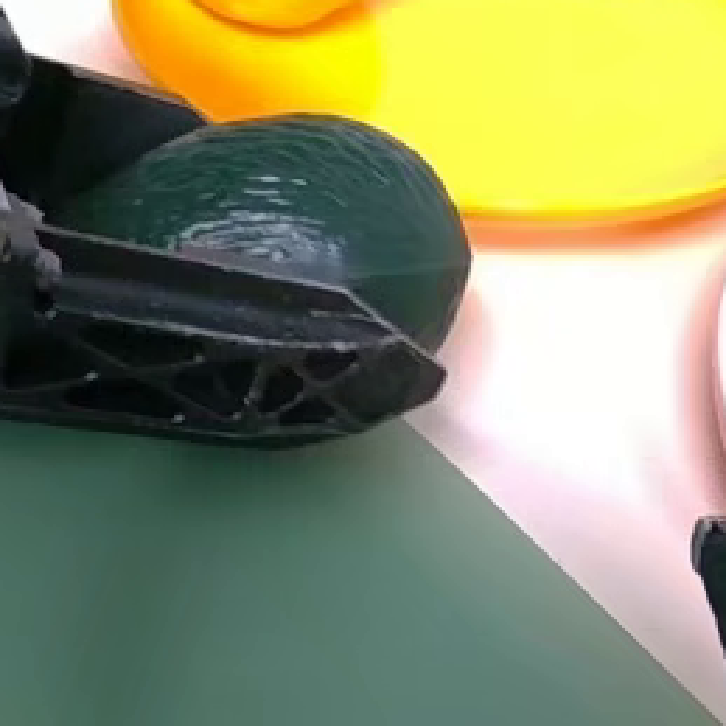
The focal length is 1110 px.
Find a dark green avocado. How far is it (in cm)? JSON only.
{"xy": [315, 194], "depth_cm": 18.6}
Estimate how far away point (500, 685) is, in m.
0.18
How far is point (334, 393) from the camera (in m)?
0.18
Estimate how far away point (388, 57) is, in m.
0.31
